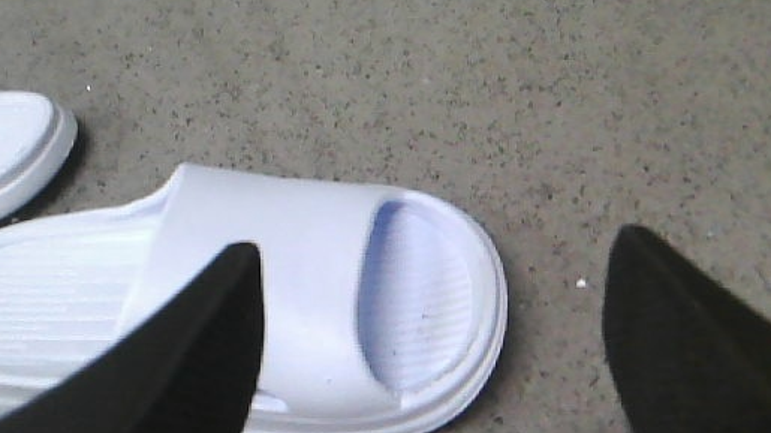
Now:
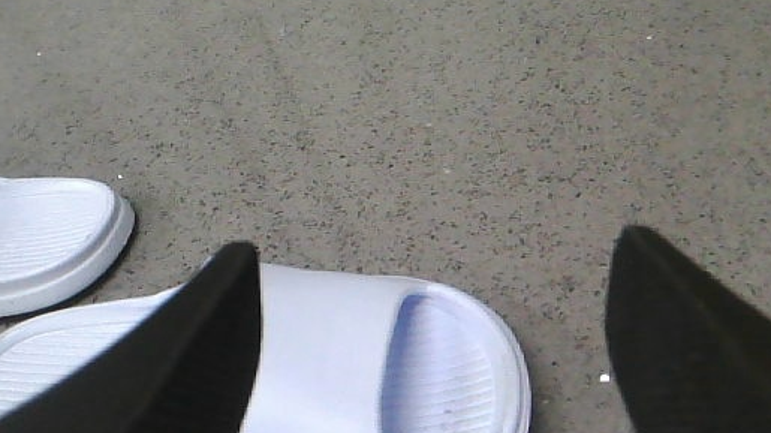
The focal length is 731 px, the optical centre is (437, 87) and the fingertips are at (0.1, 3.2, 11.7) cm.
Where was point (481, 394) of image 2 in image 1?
[458, 299]
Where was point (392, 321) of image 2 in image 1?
[369, 228]
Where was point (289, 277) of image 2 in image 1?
[264, 185]
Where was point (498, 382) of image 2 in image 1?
[475, 287]
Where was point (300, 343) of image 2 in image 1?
[275, 250]
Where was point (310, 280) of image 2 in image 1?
[286, 189]
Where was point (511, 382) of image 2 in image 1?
[488, 287]
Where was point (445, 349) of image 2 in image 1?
[422, 256]
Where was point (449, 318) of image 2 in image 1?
[427, 225]
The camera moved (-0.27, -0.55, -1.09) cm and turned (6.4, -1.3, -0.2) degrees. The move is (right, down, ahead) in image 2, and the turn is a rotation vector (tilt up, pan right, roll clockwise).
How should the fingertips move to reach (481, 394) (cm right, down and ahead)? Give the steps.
Same point in image 1: (458, 299)
Lens distortion: small
Without the rotation = (458, 299) rotated by (-6.4, 1.3, 0.2) degrees = (475, 391)
Shift in x = 475 - 481 = -6 px, too small to triangulate
Estimated depth: about 26.2 cm
Right of the camera = (x - centre x) * depth / focal length = (481 - 437) * 26.2 / 731 = 1.6 cm
Down from the camera = (y - centre y) * depth / focal length = (394 - 87) * 26.2 / 731 = 11.0 cm
From the fingertips = (right, down, depth) - fingertips = (1.6, 11.0, 26.2) - (0.1, 3.2, 11.7) = (1.5, 7.8, 14.5) cm
Is that point where the fingertips would close? no
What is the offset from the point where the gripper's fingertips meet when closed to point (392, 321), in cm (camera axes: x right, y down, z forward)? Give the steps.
Same point in image 1: (369, 228)
Lens distortion: small
Without the rotation = (369, 228) rotated by (-6.4, 1.3, 0.2) degrees = (383, 314)
Shift in x = 383 - 392 = -9 px, too small to triangulate
Estimated depth: about 27.4 cm
Right of the camera = (x - centre x) * depth / focal length = (392 - 437) * 27.4 / 731 = -1.7 cm
Down from the camera = (y - centre y) * depth / focal length = (321 - 87) * 27.4 / 731 = 8.8 cm
From the fingertips = (right, down, depth) - fingertips = (-1.7, 8.8, 27.4) - (0.1, 3.2, 11.7) = (-1.8, 5.6, 15.7) cm
Is that point where the fingertips would close? no
